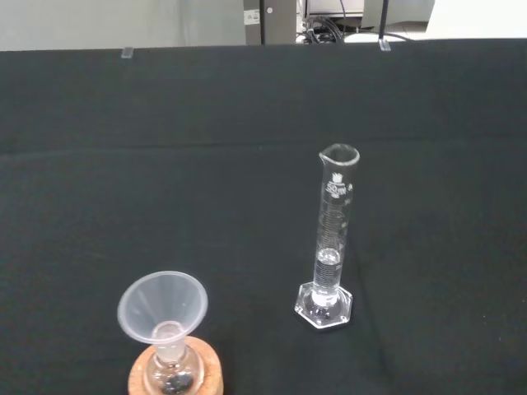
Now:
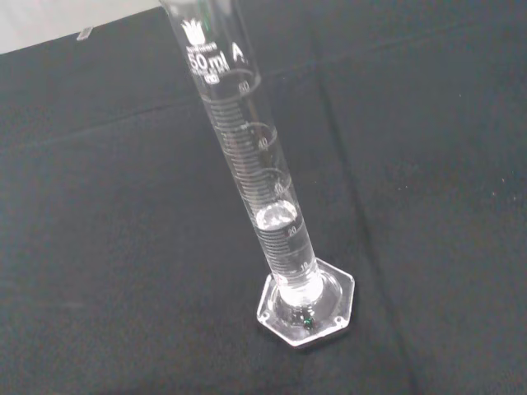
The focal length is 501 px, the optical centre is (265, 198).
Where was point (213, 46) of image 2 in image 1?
[343, 184]
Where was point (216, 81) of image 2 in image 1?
[337, 197]
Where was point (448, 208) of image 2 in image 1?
[406, 263]
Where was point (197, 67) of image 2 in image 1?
[330, 189]
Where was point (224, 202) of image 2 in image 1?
[265, 230]
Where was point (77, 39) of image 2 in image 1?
[122, 56]
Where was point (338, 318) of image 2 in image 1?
[343, 317]
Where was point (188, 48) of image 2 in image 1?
[330, 181]
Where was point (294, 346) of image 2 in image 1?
[318, 328]
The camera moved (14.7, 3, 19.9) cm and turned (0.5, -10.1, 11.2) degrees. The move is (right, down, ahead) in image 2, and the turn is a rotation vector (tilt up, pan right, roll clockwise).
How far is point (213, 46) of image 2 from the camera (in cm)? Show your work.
Match in image 1: (343, 184)
Lens distortion: small
Corrected for the turn = (343, 184) rotated by (-0.5, 10.1, -11.2) degrees = (432, 163)
Parallax in x = 432 - 213 = 219 px
Pixels from centre = 432 - 265 = 167 px
Depth = (focal length · move right - pixels from centre · move ahead) / parallax = (501 · 14.7 - 167 · 19.9) / 219 = (7364.7 - 3323.3) / 219 = 4041.4 / 219 = 18.5 cm
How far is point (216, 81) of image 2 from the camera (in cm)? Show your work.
Match in image 1: (337, 197)
Lens distortion: small
Corrected for the turn = (337, 197) rotated by (-0.5, 10.1, -11.2) degrees = (429, 178)
Parallax in x = 429 - 216 = 213 px
Pixels from centre = 429 - 265 = 164 px
Depth = (focal length · move right - pixels from centre · move ahead) / parallax = (501 · 14.7 - 164 · 19.9) / 213 = (7364.7 - 3263.6) / 213 = 4101.1 / 213 = 19.3 cm
